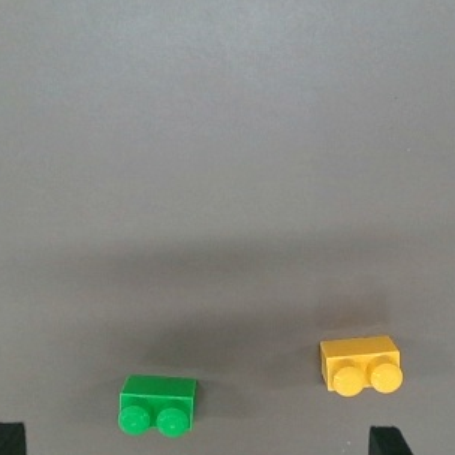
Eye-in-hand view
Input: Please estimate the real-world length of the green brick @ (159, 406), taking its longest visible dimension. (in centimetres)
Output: It measures roughly 6.5 centimetres.
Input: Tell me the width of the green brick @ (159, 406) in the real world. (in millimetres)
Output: 45 millimetres or so.
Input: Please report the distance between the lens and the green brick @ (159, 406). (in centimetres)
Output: Its depth is about 48.9 centimetres.
